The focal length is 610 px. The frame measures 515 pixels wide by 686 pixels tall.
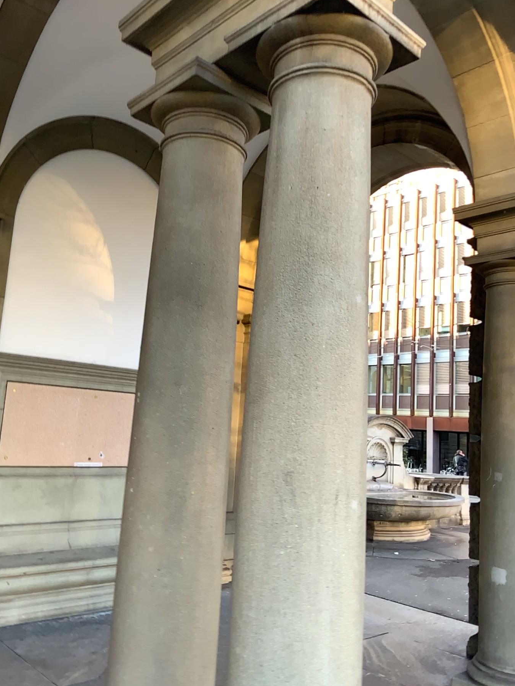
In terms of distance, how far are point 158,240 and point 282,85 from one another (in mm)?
787

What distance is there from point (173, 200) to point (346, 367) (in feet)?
3.59

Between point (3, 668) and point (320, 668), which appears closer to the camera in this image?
point (320, 668)

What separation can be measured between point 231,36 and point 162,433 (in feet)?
4.96

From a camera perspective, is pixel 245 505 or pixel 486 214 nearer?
pixel 245 505

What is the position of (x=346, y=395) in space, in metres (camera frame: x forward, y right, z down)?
(1.85, 0.27, 0.16)

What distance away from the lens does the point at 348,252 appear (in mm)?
1925

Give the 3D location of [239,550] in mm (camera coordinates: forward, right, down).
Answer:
(1827, -54, 620)

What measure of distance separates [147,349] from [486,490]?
307 cm

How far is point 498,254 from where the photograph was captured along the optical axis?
14.9ft

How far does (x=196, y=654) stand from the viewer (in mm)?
2254

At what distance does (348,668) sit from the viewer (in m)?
1.78

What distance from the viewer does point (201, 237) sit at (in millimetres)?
2468

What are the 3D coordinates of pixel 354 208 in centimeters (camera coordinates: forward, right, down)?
(199, 32, -44)

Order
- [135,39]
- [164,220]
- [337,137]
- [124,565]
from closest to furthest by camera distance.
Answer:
[337,137], [124,565], [164,220], [135,39]

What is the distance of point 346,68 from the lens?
6.65 feet

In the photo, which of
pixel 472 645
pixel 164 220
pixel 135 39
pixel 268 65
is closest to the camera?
pixel 268 65

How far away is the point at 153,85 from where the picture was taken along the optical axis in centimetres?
254

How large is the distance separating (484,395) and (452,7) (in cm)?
282

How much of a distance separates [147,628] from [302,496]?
88cm

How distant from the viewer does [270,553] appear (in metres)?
1.79

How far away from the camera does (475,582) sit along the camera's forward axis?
4.46 meters

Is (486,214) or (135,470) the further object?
(486,214)
